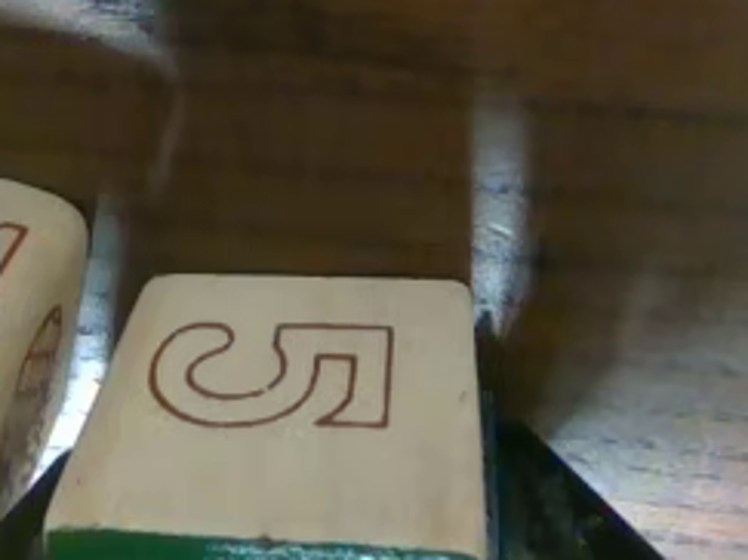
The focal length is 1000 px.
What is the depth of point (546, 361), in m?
0.092
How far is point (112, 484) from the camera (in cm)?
7.2
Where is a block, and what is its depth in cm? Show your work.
Location: (266, 530)
Edge pixels: (56, 493), (481, 493)
Span in pixels = 481 - 56 = 425 px
Actual span ≈ 3.0 cm
Depth = focal length × actual span / span in pixels = 1000 × 3.0 / 425 = 7.1 cm
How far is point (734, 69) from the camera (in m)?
0.077
